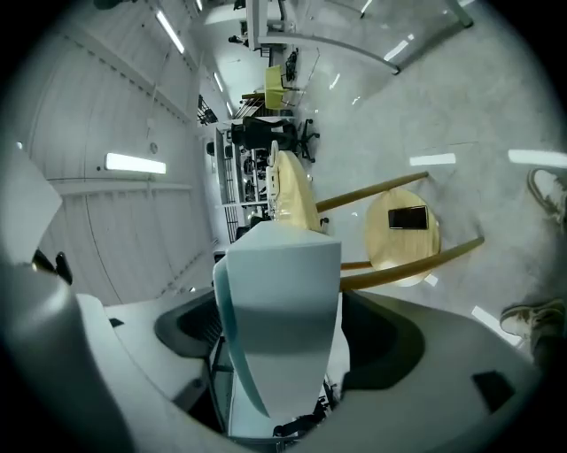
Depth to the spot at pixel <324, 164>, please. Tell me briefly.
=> The distance between the lens and the spot at pixel <324, 164> is 1.63 m.
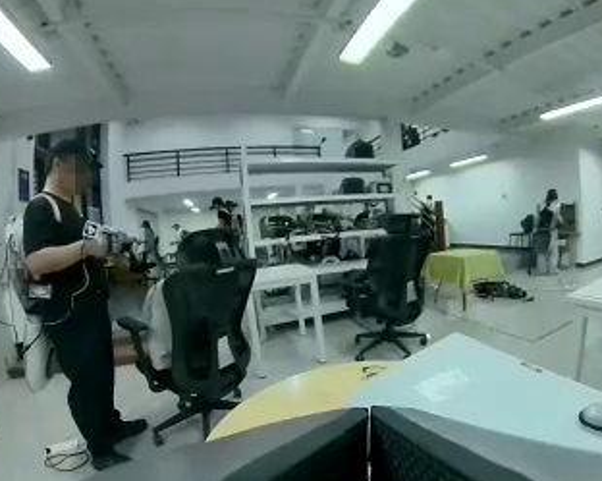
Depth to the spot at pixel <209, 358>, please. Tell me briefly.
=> The distance between the lens and the spot at pixel <209, 358> is 1.38 m.
